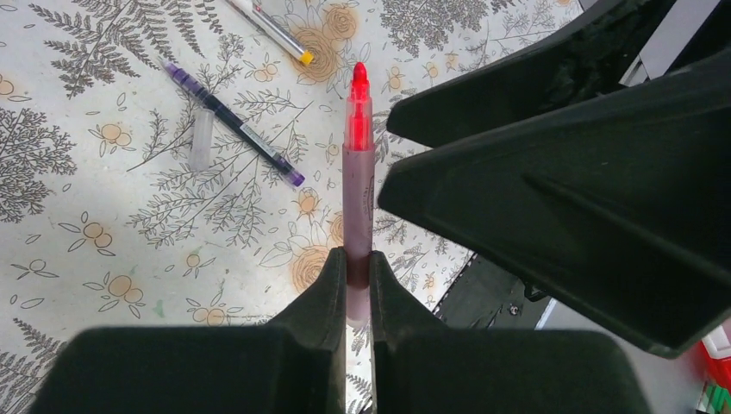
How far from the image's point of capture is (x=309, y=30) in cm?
29.3

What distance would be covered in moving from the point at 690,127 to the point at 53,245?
0.929 feet

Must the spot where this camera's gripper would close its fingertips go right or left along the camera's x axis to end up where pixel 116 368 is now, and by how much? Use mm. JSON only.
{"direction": "left", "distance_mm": 20}

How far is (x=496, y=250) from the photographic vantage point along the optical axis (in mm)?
95

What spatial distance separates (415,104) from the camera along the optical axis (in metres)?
0.15

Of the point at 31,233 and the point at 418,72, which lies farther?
the point at 418,72

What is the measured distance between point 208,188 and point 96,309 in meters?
0.10

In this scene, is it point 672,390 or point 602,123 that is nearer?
point 602,123

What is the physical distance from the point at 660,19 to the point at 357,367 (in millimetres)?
281

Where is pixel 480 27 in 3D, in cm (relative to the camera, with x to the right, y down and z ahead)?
(11.9, -19.3, 38.8)

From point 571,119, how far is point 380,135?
24.7 centimetres

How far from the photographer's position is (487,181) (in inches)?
3.42

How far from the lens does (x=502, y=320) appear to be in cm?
37.4

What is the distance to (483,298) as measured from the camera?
365mm

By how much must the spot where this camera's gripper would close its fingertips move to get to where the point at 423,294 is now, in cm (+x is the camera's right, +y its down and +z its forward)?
(5.3, 5.7, 18.5)

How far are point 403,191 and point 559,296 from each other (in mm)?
48

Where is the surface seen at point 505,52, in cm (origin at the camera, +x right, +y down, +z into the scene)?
(15.2, -17.4, 40.5)

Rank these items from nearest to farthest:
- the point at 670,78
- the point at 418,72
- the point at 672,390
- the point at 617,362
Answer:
the point at 617,362
the point at 670,78
the point at 418,72
the point at 672,390

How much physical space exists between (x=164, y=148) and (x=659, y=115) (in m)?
0.25

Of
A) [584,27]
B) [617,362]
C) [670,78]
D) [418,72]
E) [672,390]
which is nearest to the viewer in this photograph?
[617,362]

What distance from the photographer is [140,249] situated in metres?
0.23

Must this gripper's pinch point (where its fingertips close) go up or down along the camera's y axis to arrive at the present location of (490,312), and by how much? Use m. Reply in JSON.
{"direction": "down", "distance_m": 0.082}

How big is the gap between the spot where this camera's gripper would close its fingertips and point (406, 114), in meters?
0.06

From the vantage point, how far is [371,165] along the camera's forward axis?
0.12m

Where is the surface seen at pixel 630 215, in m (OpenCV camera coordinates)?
(0.062, 0.001, 0.086)

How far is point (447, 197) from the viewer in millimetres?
90

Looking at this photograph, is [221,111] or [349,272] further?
[221,111]
